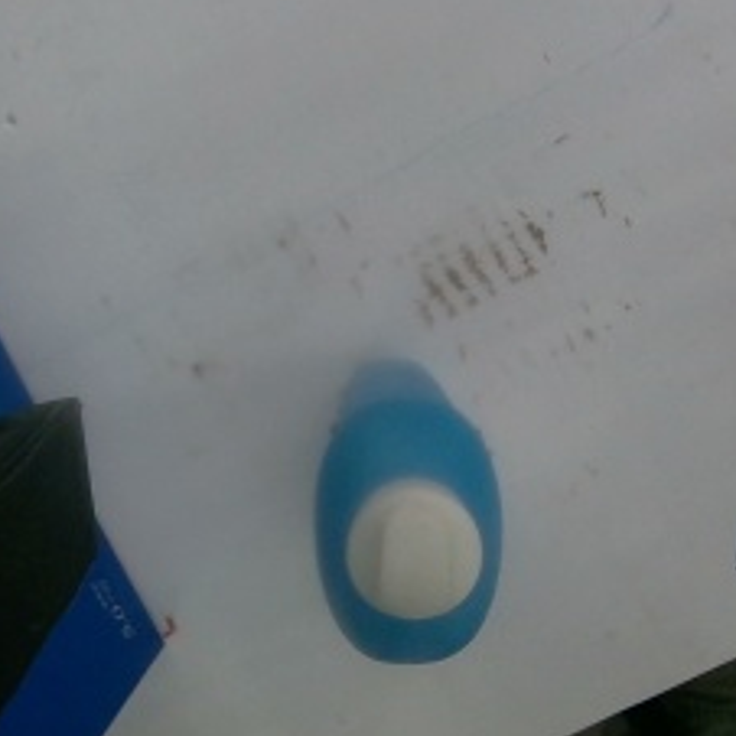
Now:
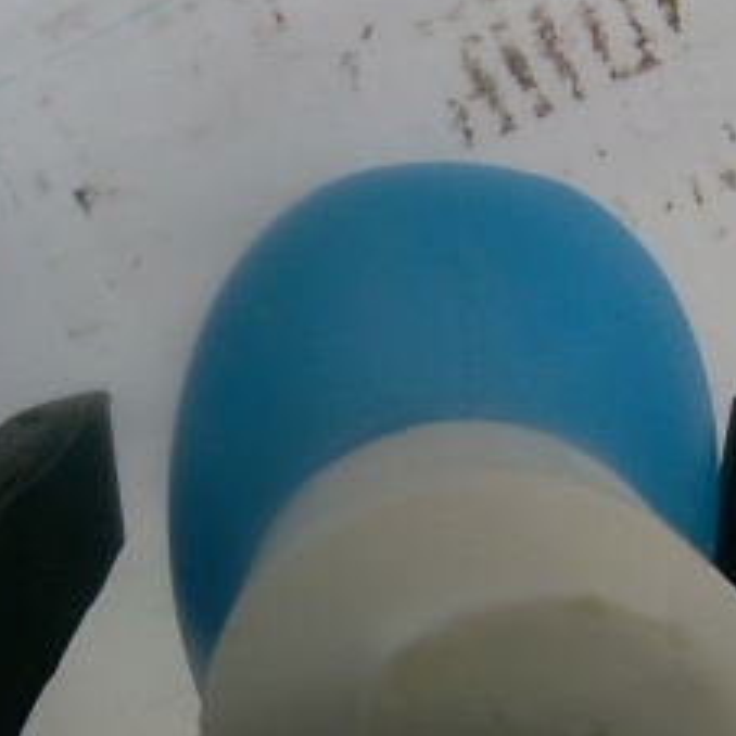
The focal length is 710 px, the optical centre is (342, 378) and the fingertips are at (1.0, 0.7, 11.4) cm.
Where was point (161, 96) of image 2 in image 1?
[243, 308]
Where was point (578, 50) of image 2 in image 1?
[489, 267]
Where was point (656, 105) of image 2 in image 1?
[539, 295]
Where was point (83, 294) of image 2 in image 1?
[197, 428]
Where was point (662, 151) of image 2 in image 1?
[546, 321]
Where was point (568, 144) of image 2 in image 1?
[489, 321]
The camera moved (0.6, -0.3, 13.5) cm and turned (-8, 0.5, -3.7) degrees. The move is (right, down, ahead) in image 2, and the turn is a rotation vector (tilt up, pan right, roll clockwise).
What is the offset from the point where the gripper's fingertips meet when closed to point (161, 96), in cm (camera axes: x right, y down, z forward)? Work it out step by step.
Match in image 1: (243, 308)
Lens distortion: small
Corrected for the turn = (243, 308) rotated by (8, -0.5, 3.7) degrees = (242, 199)
Parallax in y = 199 - 96 = 103 px
Pixels from centre = 199 - 378 = -179 px
Depth = (focal length × move down - pixels from centre × move ahead) / parallax = (710 × (-0.3) - (-179) × 13.5) / 103 = (-213 - (-2416.5)) / 103 = 2203.5 / 103 = 21.4 cm
Right of the camera = (x - centre x) × depth / focal length = (161 - 342) × 21.4 / 710 = -5.5 cm
Down from the camera = (y - centre y) × depth / focal length = (96 - 378) × 21.4 / 710 = -8.5 cm
From the fingertips = (right, down, depth) - fingertips = (-5.5, -8.5, 21.4) - (1.0, 0.7, 11.4) = (-6.5, -9.2, 10.0) cm
Between the fingers? no
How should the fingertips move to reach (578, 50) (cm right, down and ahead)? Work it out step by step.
Match in image 1: (489, 267)
Lens distortion: small
Corrected for the turn = (489, 267) rotated by (8, -0.5, 3.7) degrees = (497, 173)
Parallax in y = 173 - 50 = 123 px
Pixels from centre = 173 - 378 = -205 px
Depth = (focal length × move down - pixels from centre × move ahead) / parallax = (710 × (-0.3) - (-205) × 13.5) / 123 = (-213 - (-2767.5)) / 123 = 2554.5 / 123 = 20.8 cm
Right of the camera = (x - centre x) × depth / focal length = (578 - 342) × 20.8 / 710 = 6.9 cm
Down from the camera = (y - centre y) × depth / focal length = (50 - 378) × 20.8 / 710 = -9.6 cm
From the fingertips = (right, down, depth) - fingertips = (6.9, -9.6, 20.8) - (1.0, 0.7, 11.4) = (5.9, -10.3, 9.4) cm
Between the fingers? no
